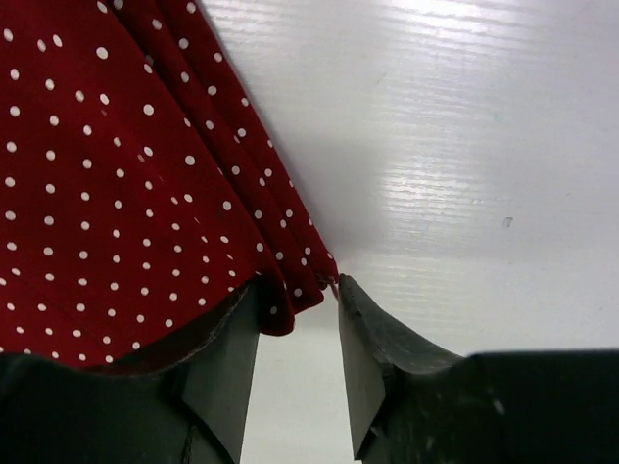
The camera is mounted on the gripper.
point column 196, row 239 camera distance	6 inches
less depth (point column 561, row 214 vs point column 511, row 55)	Point column 511, row 55
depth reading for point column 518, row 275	7 inches
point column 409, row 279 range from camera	7 inches
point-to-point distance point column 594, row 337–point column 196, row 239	8 inches
